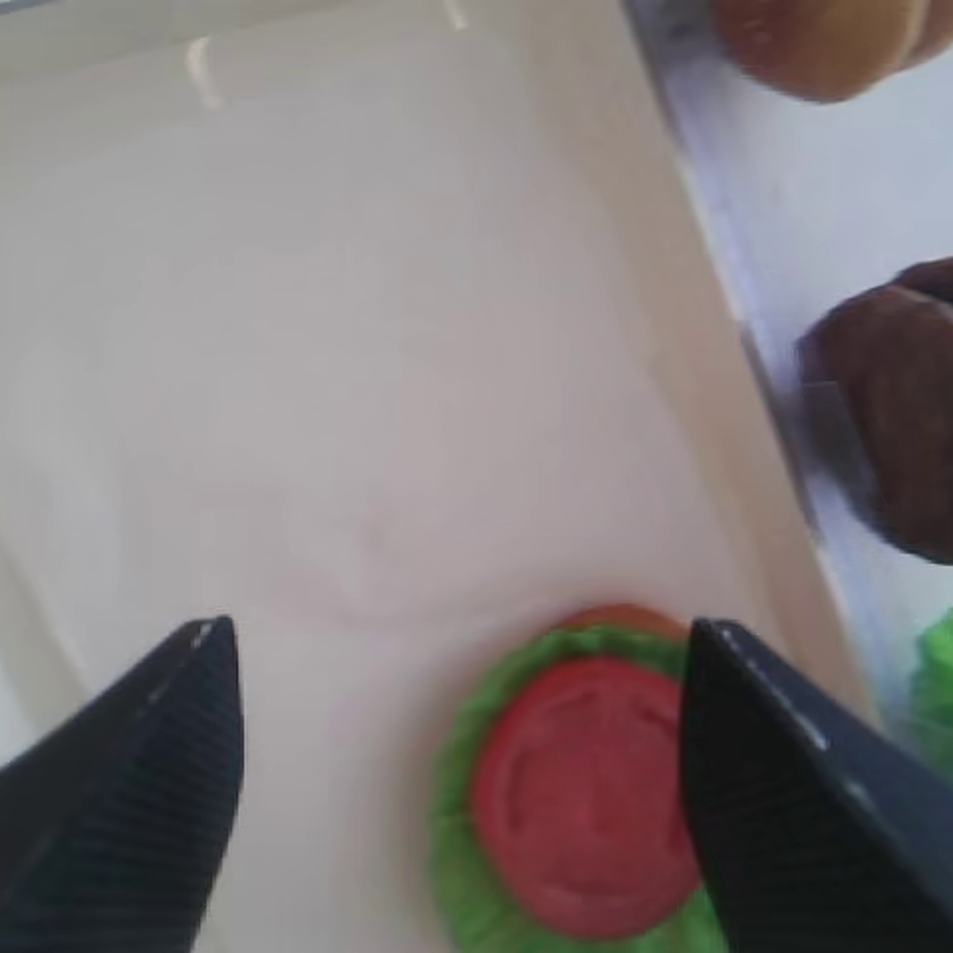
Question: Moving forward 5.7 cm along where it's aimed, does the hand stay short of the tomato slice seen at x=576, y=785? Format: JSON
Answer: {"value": true}

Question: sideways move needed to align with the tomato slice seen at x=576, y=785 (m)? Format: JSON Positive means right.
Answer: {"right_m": 0.034}

